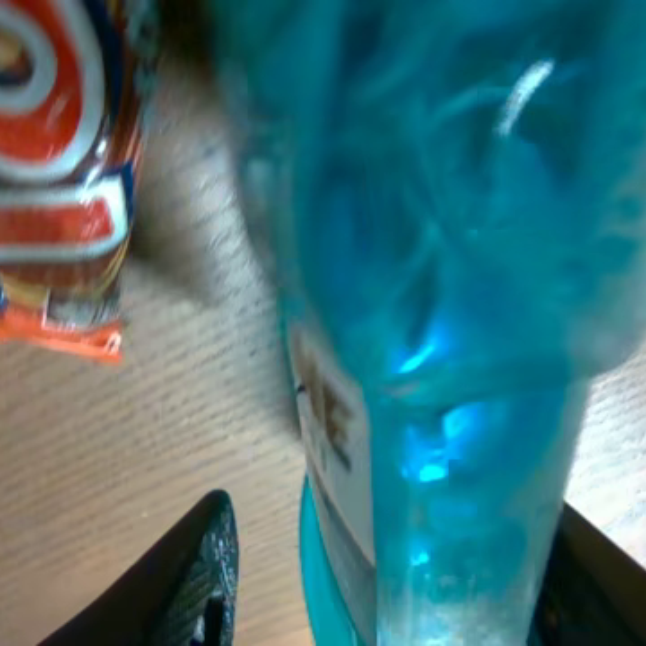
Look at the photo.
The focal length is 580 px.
How should I move — left/right, up/down — so the gripper aims at the bottle seen at [564, 81] (mm)?
right by 35, up by 67

